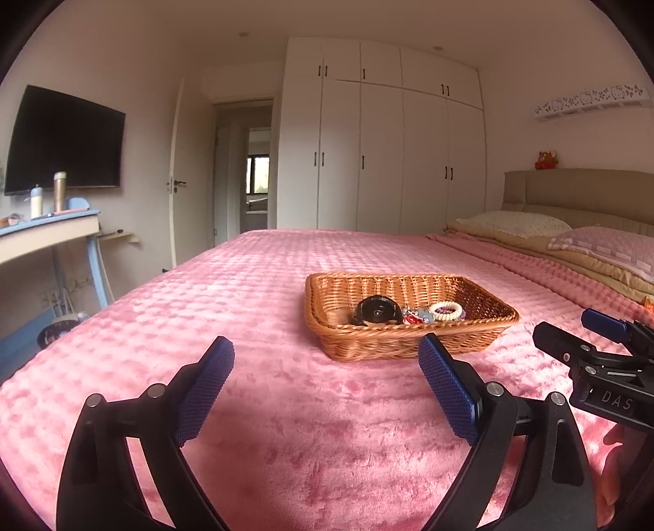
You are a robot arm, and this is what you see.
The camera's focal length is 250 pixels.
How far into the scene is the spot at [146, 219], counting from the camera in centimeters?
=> 161.8 centimeters
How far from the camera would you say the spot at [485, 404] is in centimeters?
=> 6.3 centimeters
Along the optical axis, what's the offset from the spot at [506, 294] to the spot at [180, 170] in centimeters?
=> 144.0 centimeters
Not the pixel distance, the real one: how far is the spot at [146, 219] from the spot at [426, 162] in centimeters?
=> 251.0 centimeters
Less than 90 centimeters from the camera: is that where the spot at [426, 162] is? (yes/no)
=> No
